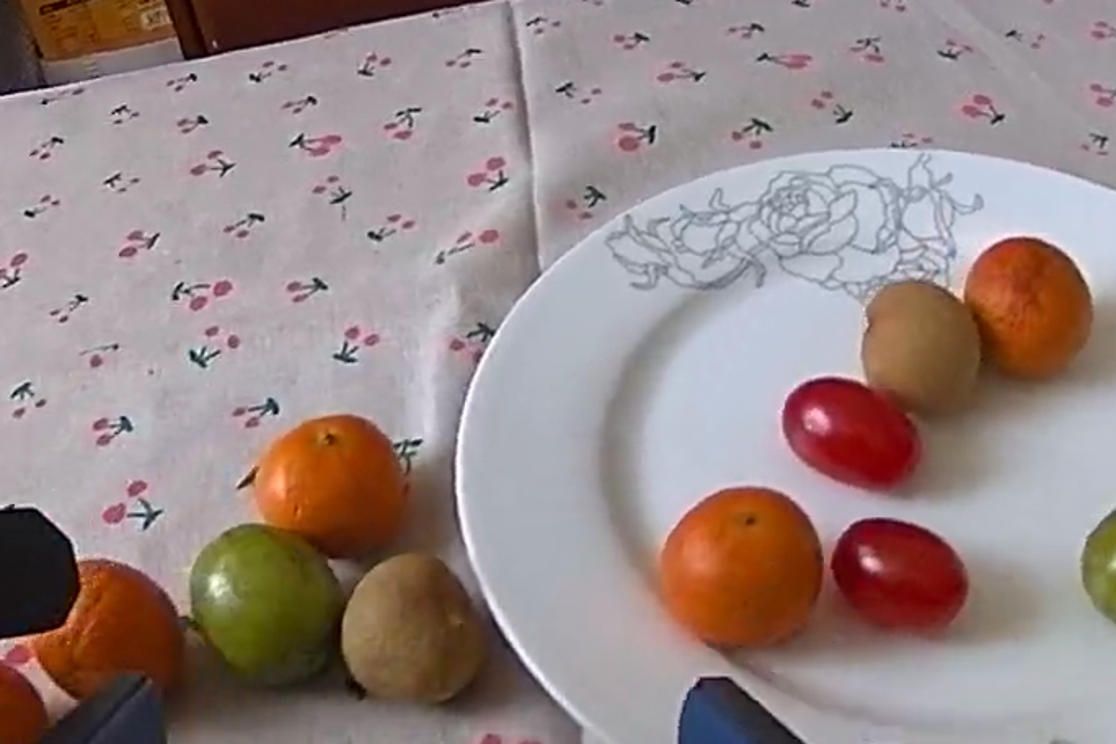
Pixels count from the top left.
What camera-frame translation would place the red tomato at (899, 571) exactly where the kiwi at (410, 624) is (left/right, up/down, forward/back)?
Left: 8.8 cm, down: 1.0 cm, forward: 1.4 cm.
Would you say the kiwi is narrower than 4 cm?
Yes.
